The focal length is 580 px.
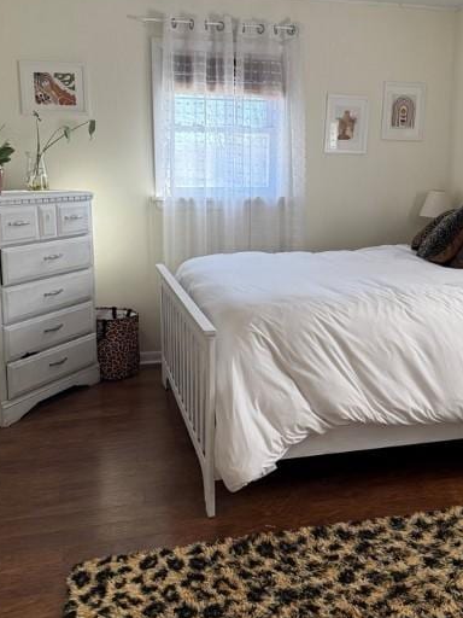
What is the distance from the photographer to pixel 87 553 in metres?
2.10

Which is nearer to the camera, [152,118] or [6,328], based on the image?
[6,328]

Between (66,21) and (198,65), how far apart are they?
89 cm

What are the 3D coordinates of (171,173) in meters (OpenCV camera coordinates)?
(-0.40, -0.93, 3.90)

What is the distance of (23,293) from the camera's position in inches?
126

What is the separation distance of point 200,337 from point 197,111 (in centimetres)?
224

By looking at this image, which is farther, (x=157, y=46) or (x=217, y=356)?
(x=157, y=46)

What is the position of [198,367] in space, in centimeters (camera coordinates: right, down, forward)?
(-13, 23, 238)

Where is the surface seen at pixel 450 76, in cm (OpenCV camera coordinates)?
(170, -181, 432)

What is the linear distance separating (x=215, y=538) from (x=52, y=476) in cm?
89

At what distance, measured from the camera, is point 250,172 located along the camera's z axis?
4054 millimetres

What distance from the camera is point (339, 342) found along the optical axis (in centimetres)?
227

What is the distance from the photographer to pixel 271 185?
13.5 feet

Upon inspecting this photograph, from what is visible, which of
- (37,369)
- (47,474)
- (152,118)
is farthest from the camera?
(152,118)

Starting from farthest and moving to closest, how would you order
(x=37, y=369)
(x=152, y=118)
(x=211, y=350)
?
1. (x=152, y=118)
2. (x=37, y=369)
3. (x=211, y=350)

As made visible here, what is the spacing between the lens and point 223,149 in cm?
397

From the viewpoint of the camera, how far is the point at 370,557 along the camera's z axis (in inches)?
79.6

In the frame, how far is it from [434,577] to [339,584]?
1.04 feet

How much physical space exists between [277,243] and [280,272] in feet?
4.31

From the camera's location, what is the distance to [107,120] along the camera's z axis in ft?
12.7

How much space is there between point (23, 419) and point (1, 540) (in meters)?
1.14

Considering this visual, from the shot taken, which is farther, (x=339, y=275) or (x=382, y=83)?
(x=382, y=83)

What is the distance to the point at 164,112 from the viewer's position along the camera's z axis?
385 cm
